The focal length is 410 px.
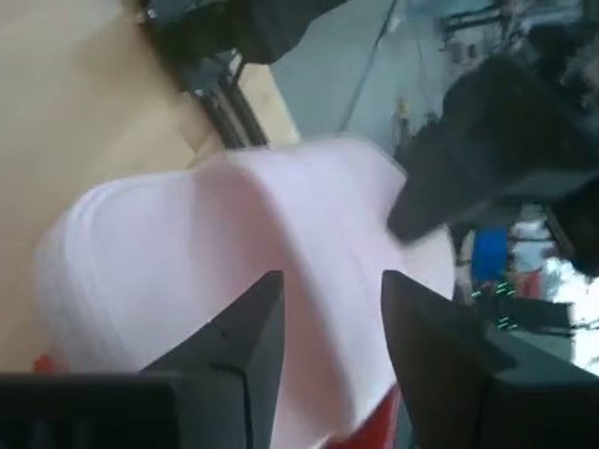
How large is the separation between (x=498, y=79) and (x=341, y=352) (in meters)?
0.124

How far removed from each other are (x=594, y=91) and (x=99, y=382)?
18.3 centimetres

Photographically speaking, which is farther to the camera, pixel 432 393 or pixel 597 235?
pixel 597 235

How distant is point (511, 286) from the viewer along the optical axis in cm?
336.7

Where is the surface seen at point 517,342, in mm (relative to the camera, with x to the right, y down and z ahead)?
(35, 19, 67)

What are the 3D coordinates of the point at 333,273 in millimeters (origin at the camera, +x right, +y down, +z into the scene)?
(12, 17, 139)

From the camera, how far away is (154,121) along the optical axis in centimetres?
48.9

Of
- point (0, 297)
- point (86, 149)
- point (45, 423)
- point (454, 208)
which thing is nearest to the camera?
point (45, 423)

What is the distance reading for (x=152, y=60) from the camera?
0.483 metres

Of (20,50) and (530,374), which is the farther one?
(20,50)

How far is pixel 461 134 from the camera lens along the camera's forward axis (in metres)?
0.170

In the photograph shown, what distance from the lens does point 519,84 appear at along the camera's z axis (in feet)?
0.528

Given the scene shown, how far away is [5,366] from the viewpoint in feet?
1.171

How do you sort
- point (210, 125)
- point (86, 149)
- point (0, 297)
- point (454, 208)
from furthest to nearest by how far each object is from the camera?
point (210, 125)
point (86, 149)
point (0, 297)
point (454, 208)

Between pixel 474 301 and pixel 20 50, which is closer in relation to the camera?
pixel 20 50

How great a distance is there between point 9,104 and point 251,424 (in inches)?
15.87

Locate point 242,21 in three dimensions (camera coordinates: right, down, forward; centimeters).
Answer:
(-6.3, -22.4, 44.5)

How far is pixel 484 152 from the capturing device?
0.170m

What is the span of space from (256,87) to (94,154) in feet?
1.003

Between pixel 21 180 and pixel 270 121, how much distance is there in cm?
40.7

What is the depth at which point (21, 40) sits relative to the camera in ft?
1.168

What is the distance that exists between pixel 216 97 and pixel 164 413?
0.573 meters

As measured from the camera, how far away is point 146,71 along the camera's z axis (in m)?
0.477
